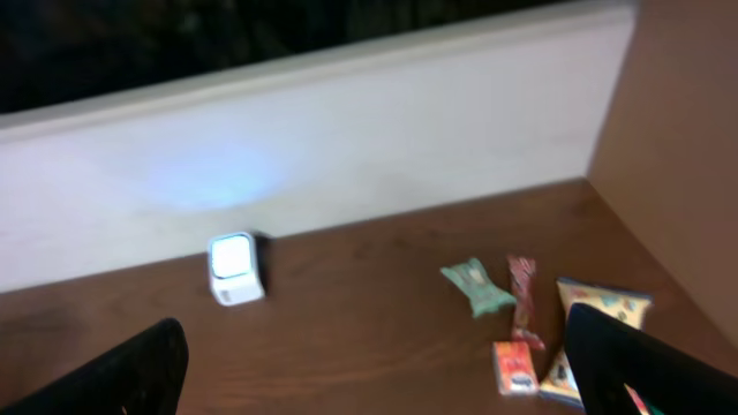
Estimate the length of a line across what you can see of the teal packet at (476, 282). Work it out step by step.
True span ≈ 10.2 cm
Endpoints: (462, 263), (496, 310)
Span in the image = √((496 - 462)² + (310 - 263)²) = 58 px
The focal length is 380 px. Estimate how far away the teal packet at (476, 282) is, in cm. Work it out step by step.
Distance = focal length × true span / span in the image = 380 × 10.2 / 58 = 66.8 cm
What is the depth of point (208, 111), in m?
0.618
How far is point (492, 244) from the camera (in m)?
0.771
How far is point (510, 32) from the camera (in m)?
0.603
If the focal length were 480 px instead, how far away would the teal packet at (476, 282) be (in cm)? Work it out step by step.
Distance = focal length × true span / span in the image = 480 × 10.2 / 58 = 84.4 cm
